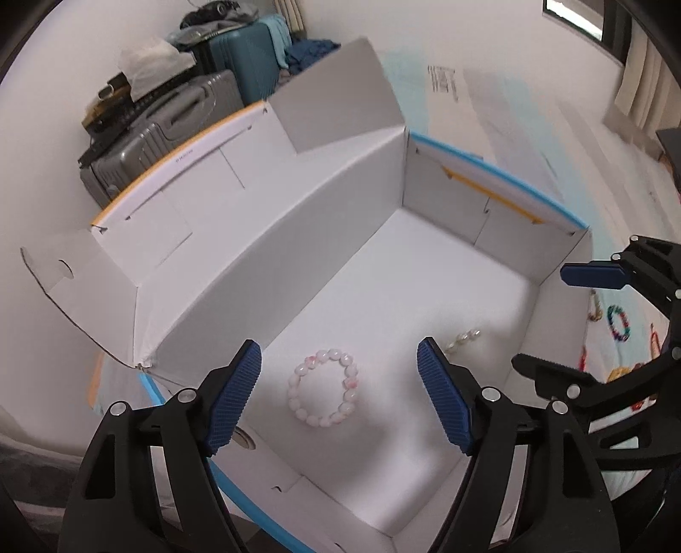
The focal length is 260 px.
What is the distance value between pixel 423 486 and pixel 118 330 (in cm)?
28.6

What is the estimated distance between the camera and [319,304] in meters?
0.279

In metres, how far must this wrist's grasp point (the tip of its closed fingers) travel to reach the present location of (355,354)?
0.124

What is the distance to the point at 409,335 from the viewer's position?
252mm

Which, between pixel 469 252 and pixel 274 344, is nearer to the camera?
pixel 274 344

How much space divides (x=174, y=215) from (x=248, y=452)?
1.036ft

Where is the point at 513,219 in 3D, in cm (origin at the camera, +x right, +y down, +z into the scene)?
(19.2, -6.5, 23.3)

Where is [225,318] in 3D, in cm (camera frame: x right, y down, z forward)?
(-8.6, 3.0, 18.6)

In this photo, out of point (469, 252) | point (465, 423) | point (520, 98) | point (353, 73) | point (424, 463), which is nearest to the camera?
point (465, 423)

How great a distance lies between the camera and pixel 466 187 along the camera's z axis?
0.251 m

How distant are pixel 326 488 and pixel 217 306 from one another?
185 mm

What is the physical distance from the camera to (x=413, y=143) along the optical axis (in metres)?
0.257

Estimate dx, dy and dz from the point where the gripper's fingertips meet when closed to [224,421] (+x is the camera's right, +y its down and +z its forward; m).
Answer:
(-0.036, 0.011, -0.062)

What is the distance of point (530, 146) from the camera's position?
1.532 ft

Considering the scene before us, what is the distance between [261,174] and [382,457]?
16.29 inches

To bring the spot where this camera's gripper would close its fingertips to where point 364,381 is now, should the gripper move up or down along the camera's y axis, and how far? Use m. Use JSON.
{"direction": "down", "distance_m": 0.061}

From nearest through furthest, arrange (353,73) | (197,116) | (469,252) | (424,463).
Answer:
1. (424,463)
2. (353,73)
3. (469,252)
4. (197,116)

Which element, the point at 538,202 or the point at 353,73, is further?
the point at 353,73

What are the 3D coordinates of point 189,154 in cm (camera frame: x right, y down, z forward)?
(-21.4, -17.9, 30.2)

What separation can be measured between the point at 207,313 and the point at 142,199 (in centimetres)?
24.5

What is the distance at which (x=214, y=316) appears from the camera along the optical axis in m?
0.174

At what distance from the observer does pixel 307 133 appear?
36.3cm

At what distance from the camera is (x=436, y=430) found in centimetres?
20.0

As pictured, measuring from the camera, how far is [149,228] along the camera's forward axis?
29.0 centimetres

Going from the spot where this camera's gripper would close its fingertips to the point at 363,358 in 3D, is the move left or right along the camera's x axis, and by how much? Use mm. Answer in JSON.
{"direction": "right", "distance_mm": 25}

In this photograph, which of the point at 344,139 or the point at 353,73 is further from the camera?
the point at 344,139

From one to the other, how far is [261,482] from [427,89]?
3.060 feet
